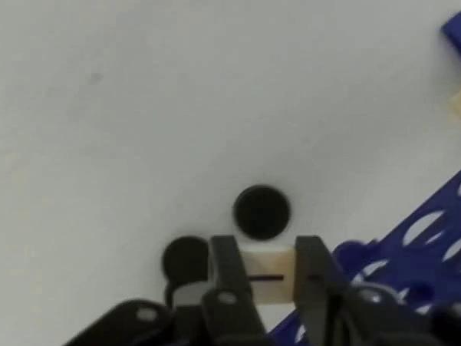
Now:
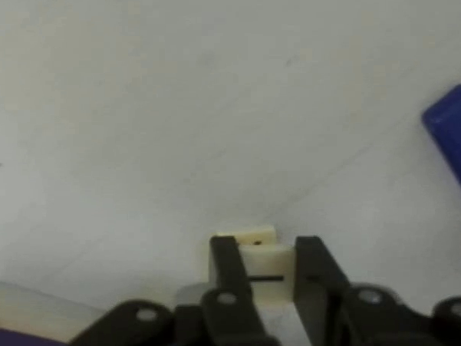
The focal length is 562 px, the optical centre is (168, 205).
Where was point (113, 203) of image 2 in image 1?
out of view
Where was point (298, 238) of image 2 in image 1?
on the gripper
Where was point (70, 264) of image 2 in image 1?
out of view
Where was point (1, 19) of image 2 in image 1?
out of view
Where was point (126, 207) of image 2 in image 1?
out of view
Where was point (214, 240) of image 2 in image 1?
on the gripper
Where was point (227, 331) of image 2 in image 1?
on the gripper
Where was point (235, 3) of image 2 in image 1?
out of view
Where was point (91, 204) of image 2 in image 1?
out of view
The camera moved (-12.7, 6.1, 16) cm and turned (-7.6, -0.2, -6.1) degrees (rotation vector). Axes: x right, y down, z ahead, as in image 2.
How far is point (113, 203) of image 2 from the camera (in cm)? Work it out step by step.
In image 1: out of view, so can't triangulate
Depth by eye ≈ 17.2 cm
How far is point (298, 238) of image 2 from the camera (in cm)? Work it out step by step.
In image 1: it moves with the camera, so can't triangulate
Depth by eye ≈ 16.4 cm
